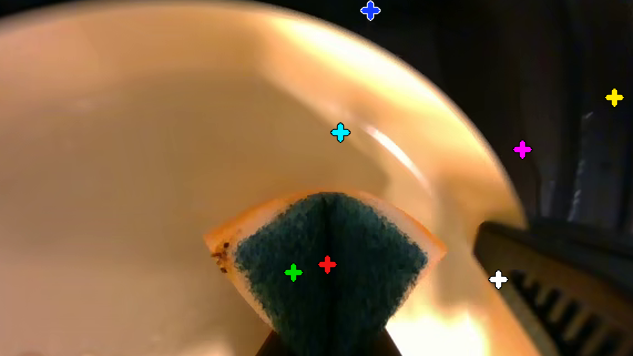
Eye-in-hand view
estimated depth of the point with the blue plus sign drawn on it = 12.6cm.
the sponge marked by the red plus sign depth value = 7.0cm.
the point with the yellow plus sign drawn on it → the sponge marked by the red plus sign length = 19.2cm.
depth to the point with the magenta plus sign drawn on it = 15.6cm.
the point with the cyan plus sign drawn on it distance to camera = 11.2cm.
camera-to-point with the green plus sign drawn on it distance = 6.8cm.
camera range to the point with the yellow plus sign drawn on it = 17.7cm.
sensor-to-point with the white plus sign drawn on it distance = 10.4cm.
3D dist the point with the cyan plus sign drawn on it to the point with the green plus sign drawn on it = 5.5cm.
